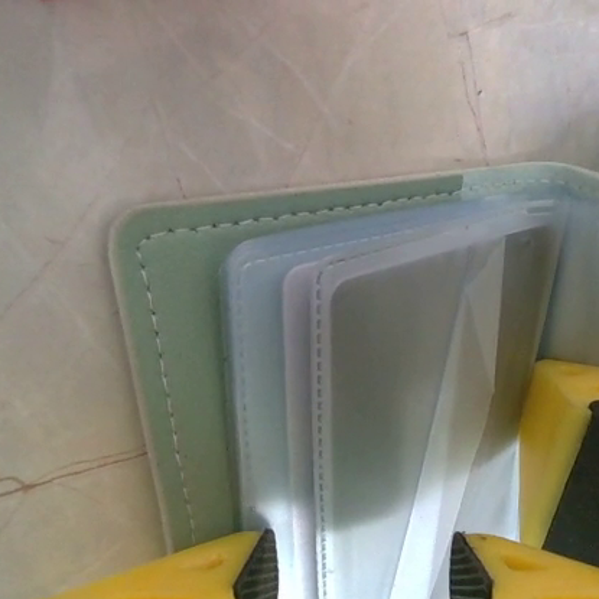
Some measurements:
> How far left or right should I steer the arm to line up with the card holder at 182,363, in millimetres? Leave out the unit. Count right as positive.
-25
